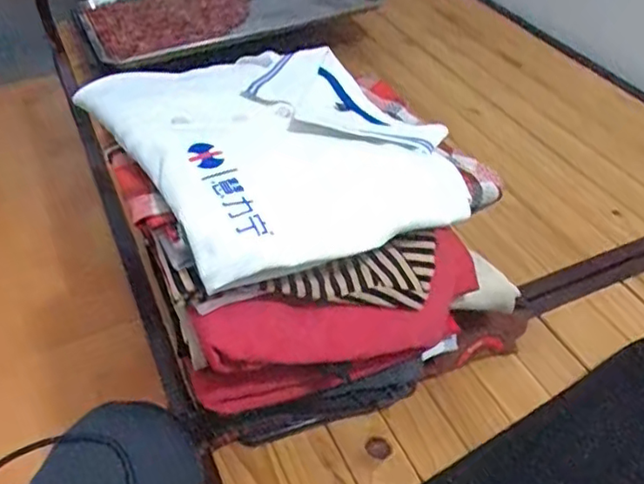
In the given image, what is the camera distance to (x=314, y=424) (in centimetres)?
55.0

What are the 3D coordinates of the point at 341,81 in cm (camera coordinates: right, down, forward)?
(1.9, -15.6, 61.0)

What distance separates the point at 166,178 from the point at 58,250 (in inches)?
35.64

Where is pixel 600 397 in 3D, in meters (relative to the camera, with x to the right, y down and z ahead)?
(0.247, 0.138, 0.557)

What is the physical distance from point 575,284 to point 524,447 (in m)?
0.215

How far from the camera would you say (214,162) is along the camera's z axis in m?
0.421

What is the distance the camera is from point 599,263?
689 mm

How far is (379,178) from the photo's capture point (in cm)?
44.9

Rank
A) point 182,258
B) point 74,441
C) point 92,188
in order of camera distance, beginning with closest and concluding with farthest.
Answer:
point 182,258 < point 74,441 < point 92,188

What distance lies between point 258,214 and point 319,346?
0.342 feet

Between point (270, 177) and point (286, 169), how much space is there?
1.6cm

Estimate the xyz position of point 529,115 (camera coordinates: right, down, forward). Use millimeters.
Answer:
(296, -181, 896)

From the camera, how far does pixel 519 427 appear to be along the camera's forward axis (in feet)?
1.785

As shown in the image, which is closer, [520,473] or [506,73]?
[520,473]

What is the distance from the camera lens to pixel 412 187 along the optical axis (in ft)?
1.449

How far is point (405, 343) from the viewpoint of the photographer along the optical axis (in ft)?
1.531

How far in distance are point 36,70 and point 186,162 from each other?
1.392m

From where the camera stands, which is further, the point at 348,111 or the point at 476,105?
the point at 476,105

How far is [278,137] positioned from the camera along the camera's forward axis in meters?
0.480

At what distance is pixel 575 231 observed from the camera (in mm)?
738

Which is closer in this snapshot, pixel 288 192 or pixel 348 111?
pixel 288 192

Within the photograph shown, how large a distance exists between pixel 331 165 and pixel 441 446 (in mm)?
260

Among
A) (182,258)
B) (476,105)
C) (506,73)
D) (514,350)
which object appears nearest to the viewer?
(182,258)
